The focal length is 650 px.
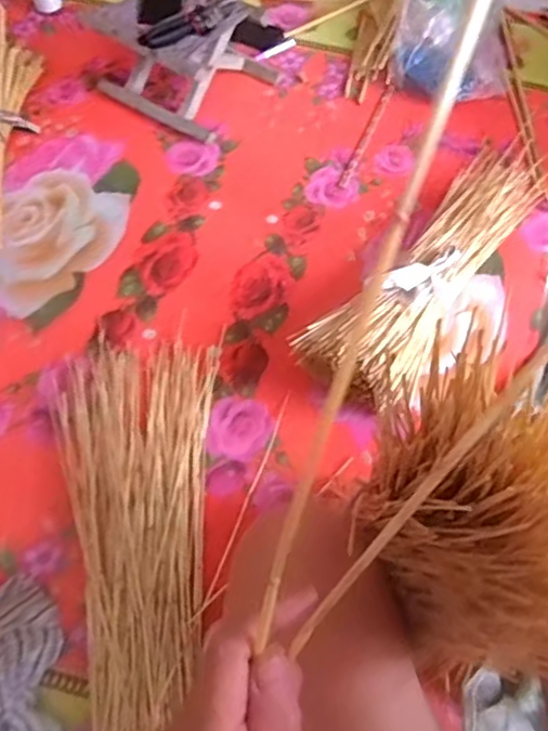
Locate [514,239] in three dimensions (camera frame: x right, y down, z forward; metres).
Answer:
(0.431, -0.226, 1.097)

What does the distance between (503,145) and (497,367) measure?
490 mm

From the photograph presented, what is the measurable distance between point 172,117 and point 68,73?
0.30 metres

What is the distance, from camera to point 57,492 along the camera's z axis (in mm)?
992

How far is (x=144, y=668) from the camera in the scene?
0.82 m

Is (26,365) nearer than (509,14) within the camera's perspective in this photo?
Yes

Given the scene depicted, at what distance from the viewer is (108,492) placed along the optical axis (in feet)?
3.12

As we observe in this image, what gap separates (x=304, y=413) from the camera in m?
1.06

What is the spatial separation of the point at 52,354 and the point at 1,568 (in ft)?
1.09

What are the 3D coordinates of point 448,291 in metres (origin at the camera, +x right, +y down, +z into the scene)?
(0.280, -0.118, 0.994)

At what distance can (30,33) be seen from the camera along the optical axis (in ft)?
5.11

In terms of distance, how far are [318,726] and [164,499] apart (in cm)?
56.1

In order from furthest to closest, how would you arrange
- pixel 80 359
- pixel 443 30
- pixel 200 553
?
pixel 443 30 > pixel 80 359 > pixel 200 553

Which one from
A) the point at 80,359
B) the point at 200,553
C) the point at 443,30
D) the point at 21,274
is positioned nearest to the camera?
the point at 200,553

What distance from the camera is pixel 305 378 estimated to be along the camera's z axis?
1.07m

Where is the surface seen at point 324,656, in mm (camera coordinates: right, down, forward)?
(35, 186, 422)

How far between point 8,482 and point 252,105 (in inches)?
32.68

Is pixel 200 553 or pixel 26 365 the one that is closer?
pixel 200 553

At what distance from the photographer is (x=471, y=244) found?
1015mm

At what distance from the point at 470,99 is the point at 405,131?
160 millimetres

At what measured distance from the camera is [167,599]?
2.842ft

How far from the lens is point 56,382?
106.3 cm
